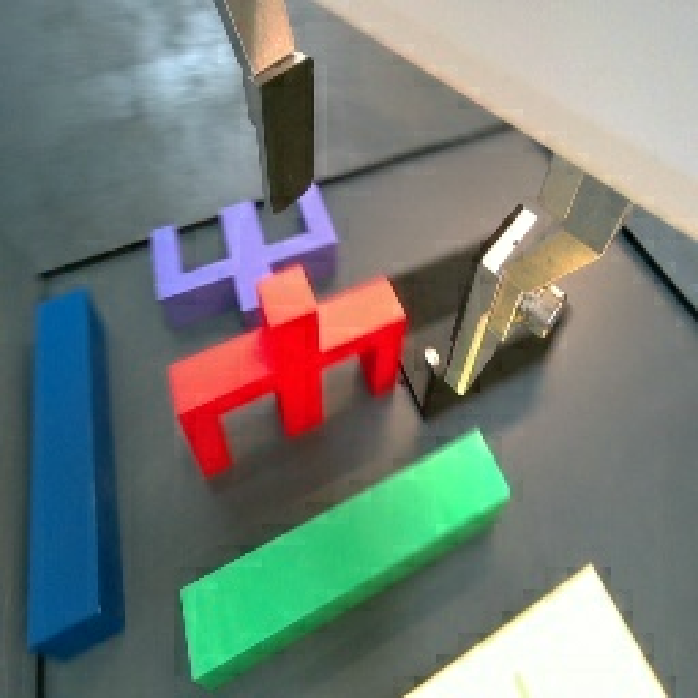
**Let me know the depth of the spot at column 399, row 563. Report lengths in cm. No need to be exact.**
About 25 centimetres

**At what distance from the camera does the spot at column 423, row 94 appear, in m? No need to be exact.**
About 0.46 metres

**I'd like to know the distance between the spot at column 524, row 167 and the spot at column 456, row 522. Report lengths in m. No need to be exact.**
About 0.35 metres

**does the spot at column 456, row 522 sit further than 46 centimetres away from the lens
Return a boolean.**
False

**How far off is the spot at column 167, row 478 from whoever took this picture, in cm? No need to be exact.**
About 31 centimetres

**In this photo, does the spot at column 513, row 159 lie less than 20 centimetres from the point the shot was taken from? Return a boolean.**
False

